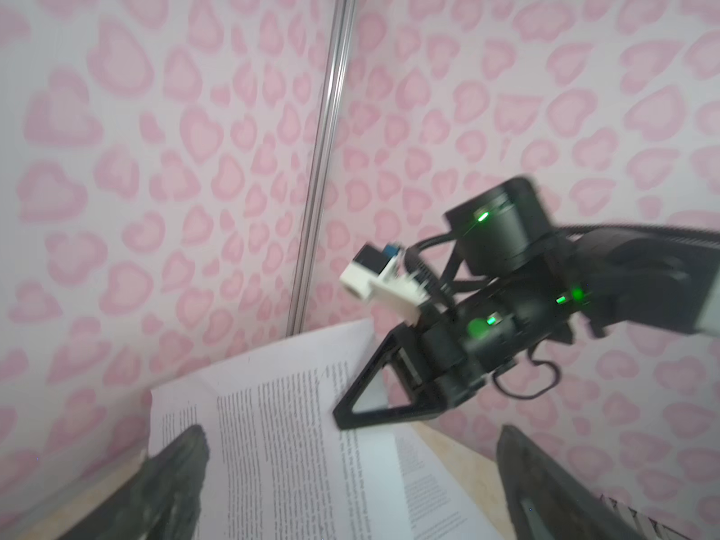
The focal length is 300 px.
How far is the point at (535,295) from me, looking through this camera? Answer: 24.1 cm.
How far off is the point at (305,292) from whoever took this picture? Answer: 79.7 cm.
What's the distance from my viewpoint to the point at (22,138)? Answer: 28.6 cm.
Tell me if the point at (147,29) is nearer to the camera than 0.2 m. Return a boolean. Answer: False
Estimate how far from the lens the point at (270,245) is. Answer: 65.9 cm.
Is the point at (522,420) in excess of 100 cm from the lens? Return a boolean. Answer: False
